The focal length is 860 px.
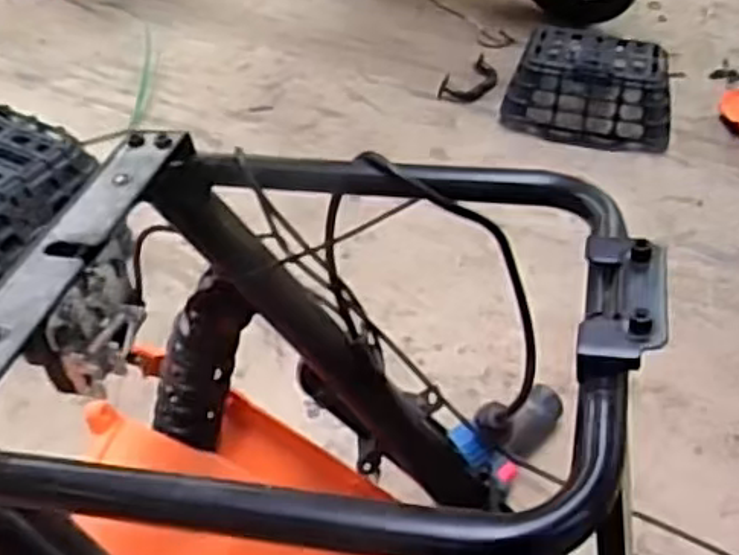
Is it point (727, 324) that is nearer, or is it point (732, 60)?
point (727, 324)

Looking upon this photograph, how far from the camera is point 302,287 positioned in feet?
1.720

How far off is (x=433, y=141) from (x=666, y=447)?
76.5 centimetres

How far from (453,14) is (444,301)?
101.0 cm

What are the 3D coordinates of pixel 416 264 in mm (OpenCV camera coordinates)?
(74, -21, 1330)

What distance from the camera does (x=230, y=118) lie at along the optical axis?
5.470 feet

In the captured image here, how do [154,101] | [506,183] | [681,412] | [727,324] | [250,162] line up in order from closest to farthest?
[506,183] → [250,162] → [681,412] → [727,324] → [154,101]

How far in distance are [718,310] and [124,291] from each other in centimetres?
105.1

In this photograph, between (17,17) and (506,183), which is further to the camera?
(17,17)

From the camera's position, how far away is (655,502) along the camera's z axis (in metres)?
0.976

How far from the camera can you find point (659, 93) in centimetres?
151.8

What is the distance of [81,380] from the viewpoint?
0.408 metres

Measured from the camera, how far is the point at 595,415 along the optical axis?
308 millimetres

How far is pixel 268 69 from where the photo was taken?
1.783 meters

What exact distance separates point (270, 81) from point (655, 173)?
786 millimetres

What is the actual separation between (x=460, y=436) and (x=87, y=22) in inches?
66.13

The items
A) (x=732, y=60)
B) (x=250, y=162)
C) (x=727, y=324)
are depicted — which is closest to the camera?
(x=250, y=162)

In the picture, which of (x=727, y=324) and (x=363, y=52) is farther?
(x=363, y=52)

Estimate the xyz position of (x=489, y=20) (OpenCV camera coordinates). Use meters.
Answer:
(0.286, -0.612, 1.992)

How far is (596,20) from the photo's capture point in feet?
6.177

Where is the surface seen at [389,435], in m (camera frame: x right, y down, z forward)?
(0.014, 0.106, 0.588)

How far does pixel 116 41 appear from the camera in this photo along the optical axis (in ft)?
6.116

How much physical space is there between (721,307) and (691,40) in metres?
0.884
